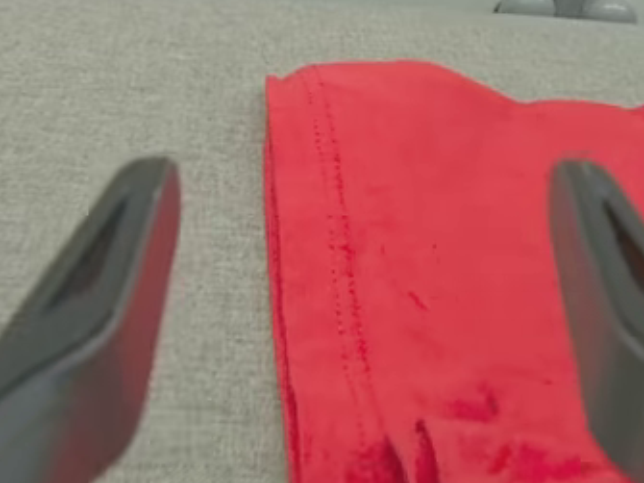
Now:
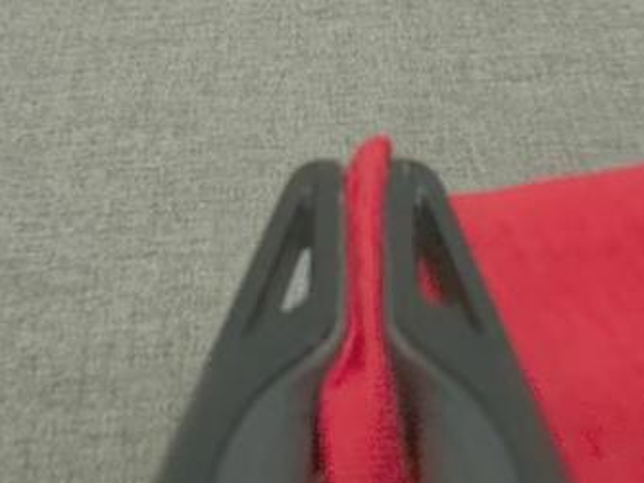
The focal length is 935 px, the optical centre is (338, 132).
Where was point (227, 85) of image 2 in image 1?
[62, 125]
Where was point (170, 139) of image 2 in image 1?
[11, 154]
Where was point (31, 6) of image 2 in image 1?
out of view
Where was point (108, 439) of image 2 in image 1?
out of view
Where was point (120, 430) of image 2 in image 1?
out of view
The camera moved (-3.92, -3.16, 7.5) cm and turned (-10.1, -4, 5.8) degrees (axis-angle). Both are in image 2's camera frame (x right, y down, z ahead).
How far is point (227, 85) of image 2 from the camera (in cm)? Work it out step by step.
Match in image 1: (62, 125)
Lens distortion: small
With the camera's turn undone = (62, 125) rotated by (10.1, 4, -5.8) degrees = (121, -15)
Disparity in x = 121 − 227 = -106 px
Pixels from centre = 121 − 338 = -217 px
Depth = (focal length × move right − pixels from centre × move ahead) ÷ disparity = (935 × (-3.92) − (-217) × 7.5) ÷ (-106) = (-3665.2 − (-1627.5)) ÷ (-106) = -2037.7 ÷ (-106) = 19.2 cm
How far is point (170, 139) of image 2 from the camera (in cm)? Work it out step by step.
Match in image 1: (11, 154)
Lens distortion: small
With the camera's turn undone = (11, 154) rotated by (10.1, 4, -5.8) degrees = (76, 19)
Disparity in y = 19 − 139 = -120 px
Pixels from centre = 19 − 132 = -113 px
Depth = (focal length × move down − pixels from centre × move ahead) ÷ disparity = (935 × (-3.16) − (-113) × 7.5) ÷ (-120) = (-2954.6 − (-847.5)) ÷ (-120) = -2107.1 ÷ (-120) = 17.6 cm
